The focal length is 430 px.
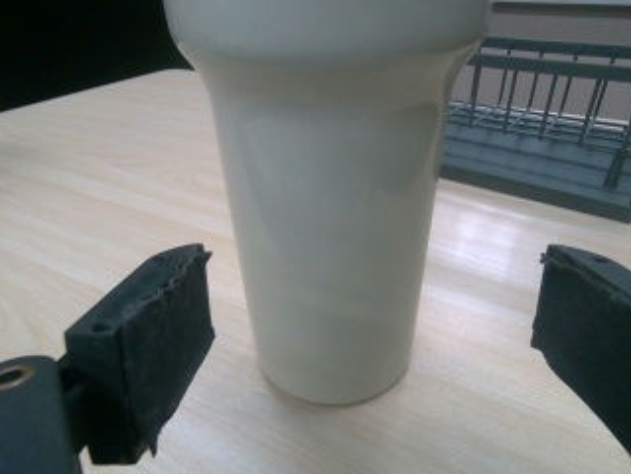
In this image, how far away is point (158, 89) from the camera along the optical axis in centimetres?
65.9

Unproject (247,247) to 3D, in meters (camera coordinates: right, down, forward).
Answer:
(-0.024, 0.004, 0.153)

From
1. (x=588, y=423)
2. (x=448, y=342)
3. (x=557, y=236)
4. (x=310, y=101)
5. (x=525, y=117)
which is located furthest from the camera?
(x=525, y=117)

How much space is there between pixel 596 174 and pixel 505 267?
0.439 feet

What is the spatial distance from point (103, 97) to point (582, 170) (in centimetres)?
61.2

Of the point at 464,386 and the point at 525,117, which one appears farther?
the point at 525,117

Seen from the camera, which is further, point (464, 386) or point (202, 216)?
point (202, 216)

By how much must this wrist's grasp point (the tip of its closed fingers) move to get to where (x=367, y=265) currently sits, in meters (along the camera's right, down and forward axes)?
(0.004, 0.003, 0.031)

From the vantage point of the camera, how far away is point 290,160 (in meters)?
0.123

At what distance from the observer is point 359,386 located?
0.592ft

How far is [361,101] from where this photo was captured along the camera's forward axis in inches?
4.35

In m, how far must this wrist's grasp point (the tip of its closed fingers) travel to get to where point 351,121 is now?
0.037

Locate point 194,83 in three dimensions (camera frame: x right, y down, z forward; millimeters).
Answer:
(-189, -239, 676)

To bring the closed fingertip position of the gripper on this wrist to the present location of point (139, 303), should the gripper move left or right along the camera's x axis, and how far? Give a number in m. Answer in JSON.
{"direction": "left", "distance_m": 0.043}

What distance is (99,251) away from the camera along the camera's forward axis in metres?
0.297

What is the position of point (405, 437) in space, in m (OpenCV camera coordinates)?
(0.037, 0.083, 0.175)

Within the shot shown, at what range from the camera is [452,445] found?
0.563 ft

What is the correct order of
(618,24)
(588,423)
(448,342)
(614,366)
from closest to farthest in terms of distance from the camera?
(614,366) → (588,423) → (448,342) → (618,24)

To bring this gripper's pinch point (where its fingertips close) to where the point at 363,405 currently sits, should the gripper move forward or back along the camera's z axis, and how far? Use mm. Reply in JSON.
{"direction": "forward", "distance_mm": 77}

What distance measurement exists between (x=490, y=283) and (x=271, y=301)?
15.4 cm

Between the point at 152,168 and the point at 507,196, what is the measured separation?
0.320 meters

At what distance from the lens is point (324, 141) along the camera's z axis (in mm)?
117

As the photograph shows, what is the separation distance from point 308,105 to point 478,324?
0.550ft

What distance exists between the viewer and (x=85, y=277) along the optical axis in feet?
0.899

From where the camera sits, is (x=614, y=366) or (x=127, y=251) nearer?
(x=614, y=366)

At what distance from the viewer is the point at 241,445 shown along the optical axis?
0.578ft
